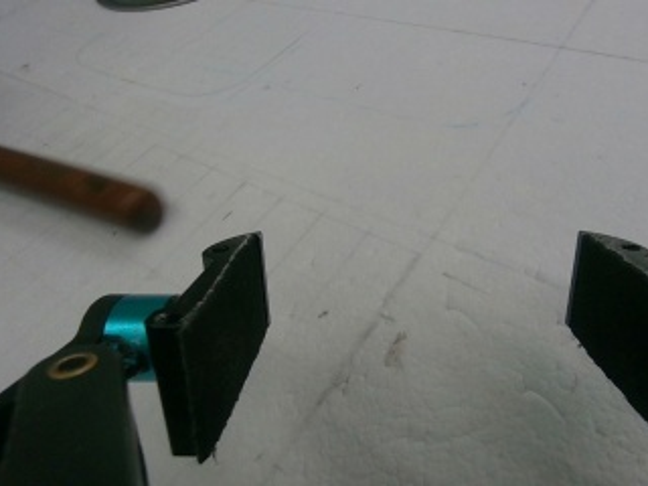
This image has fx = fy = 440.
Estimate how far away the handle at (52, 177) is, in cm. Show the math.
True size ≈ 1.7 cm
Opposite edges: (45, 201), (58, 162)
Apparent size = √((58 - 45)² + (201 - 162)²) = 41 px
Depth = focal length × true size / apparent size = 440 × 1.7 / 41 = 18.2 cm
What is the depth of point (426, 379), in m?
0.11
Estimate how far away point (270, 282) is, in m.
0.14
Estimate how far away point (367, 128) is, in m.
0.18
